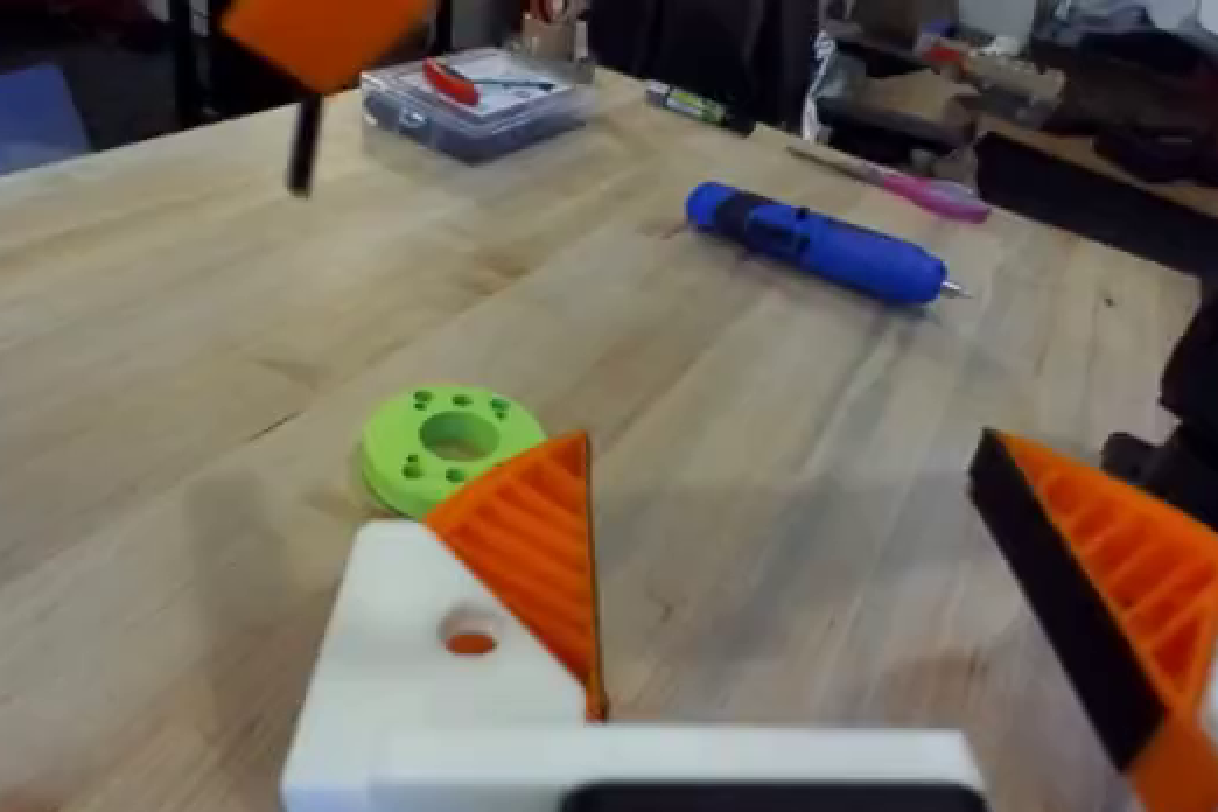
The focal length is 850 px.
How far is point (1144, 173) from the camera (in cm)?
160.7
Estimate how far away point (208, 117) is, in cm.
264.6
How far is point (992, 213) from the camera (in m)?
0.856
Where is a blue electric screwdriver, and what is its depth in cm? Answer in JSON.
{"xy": [843, 253], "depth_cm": 63.6}
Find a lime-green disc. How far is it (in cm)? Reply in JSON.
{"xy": [449, 430], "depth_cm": 42.6}
